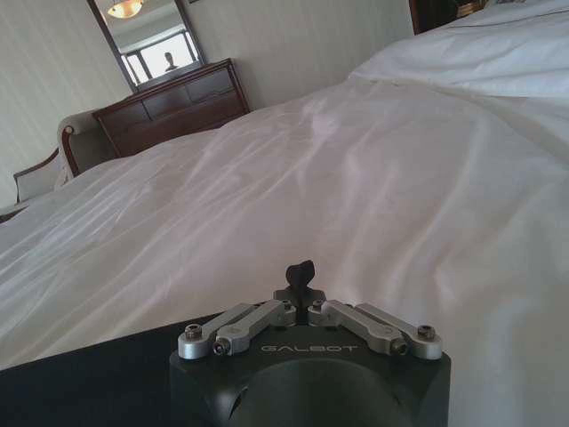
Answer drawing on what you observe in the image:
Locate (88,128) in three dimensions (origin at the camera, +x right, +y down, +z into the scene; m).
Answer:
(-1.459, -0.666, 2.626)

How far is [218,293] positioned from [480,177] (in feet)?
0.84

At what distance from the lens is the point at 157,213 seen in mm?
553

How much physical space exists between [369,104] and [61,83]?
128.96 inches

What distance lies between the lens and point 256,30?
295.5 cm

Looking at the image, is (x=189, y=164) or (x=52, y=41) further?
(x=52, y=41)

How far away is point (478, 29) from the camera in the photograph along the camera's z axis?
68.7 cm

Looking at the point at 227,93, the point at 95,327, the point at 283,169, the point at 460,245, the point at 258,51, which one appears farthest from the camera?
the point at 258,51

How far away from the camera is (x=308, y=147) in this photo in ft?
1.91

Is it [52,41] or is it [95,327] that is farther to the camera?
[52,41]

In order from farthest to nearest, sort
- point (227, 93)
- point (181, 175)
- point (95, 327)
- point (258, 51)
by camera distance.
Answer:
1. point (258, 51)
2. point (227, 93)
3. point (181, 175)
4. point (95, 327)

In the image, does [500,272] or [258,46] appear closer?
[500,272]

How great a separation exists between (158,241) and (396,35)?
326.6 cm

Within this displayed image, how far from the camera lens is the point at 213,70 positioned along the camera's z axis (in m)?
2.61

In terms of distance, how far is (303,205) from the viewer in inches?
15.53

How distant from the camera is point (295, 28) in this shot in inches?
116.84

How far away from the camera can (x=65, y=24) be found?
2.84m

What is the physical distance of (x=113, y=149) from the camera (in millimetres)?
2815

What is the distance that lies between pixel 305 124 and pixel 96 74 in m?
2.97

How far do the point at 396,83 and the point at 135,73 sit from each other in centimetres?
277.7

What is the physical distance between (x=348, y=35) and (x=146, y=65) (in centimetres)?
176.9

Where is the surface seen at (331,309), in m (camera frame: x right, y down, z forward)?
(0.023, 0.042, 0.157)

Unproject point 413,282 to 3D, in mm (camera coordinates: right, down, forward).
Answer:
(89, 44, 232)
